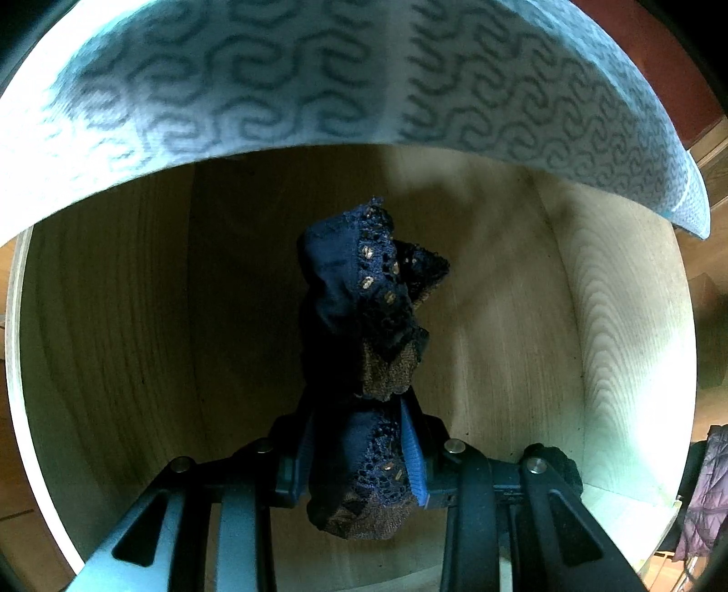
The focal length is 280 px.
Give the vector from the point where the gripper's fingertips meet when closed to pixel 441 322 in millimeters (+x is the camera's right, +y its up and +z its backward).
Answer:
(55, 31, -48)

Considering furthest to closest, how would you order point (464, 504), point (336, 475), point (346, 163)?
1. point (346, 163)
2. point (336, 475)
3. point (464, 504)

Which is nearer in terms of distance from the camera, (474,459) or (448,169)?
(474,459)

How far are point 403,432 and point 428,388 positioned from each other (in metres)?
0.084

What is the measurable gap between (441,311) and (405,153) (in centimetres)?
13.0

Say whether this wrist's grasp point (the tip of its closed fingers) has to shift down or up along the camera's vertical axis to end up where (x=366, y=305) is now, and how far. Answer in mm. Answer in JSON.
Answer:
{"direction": "up", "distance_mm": 39}

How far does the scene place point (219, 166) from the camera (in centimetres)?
16.9

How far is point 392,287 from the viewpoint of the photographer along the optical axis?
3.69 inches

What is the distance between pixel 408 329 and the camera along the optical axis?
0.094 meters

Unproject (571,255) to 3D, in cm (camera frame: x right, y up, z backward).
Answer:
(18.5, 5.3, -18.7)

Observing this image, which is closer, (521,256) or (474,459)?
(474,459)

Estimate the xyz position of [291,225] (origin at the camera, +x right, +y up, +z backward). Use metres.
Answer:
(-0.043, 0.059, -0.172)

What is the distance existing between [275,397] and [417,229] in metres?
0.144

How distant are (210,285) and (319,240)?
0.315 feet

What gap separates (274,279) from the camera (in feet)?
0.540

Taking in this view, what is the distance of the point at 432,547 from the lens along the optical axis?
0.493 feet

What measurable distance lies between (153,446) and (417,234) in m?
0.200

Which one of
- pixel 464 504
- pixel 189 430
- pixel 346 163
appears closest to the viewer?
pixel 464 504

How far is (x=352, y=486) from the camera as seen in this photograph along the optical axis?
0.280 ft

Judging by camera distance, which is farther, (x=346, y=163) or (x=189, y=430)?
(x=346, y=163)

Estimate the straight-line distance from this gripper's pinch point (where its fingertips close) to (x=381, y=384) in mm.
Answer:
41

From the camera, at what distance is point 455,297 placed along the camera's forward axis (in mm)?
184

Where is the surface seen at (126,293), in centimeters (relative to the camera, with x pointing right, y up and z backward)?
(-10.1, 1.0, -9.1)

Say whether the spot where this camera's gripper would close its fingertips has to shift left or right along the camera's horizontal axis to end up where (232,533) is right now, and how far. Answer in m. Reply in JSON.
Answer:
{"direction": "left", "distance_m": 0.028}

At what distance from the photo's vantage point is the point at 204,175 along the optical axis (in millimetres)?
166

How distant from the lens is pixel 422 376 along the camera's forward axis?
171 millimetres

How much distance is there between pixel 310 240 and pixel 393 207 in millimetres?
105
